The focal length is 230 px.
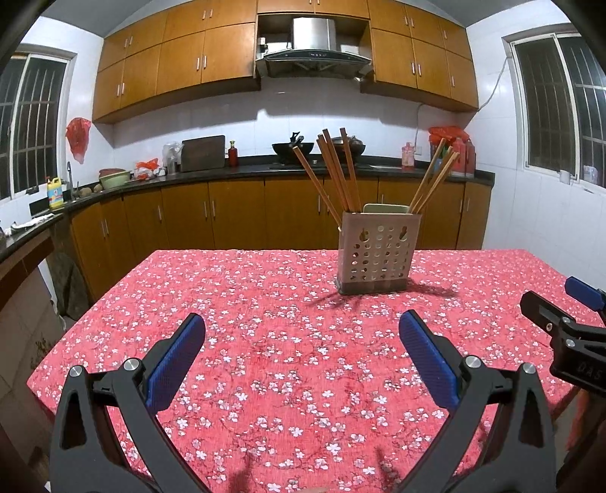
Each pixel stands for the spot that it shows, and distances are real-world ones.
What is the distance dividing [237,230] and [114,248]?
3.129 ft

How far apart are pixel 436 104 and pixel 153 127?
2.738m

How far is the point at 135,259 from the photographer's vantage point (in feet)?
5.030

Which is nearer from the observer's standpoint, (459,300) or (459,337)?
(459,337)

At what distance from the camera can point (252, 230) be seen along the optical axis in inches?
60.87

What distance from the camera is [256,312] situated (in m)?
0.341

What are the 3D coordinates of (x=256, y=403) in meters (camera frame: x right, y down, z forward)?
(-0.046, 0.159, 0.196)

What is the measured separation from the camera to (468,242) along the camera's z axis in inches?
66.78

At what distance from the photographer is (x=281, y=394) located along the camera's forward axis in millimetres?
208

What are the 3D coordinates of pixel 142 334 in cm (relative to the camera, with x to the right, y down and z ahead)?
(-23.5, 12.9, 26.8)

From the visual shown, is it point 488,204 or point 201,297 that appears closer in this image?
point 201,297

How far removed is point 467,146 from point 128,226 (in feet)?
9.716

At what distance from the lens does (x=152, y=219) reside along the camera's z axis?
4.775 ft

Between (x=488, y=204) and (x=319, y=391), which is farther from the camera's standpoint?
(x=488, y=204)

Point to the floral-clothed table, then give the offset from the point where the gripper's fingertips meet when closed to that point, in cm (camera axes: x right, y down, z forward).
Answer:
[266, 341], offset (-4.7, 8.9, 15.5)

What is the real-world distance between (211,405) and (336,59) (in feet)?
6.143

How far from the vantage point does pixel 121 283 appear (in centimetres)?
38.9

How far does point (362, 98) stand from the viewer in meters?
1.750
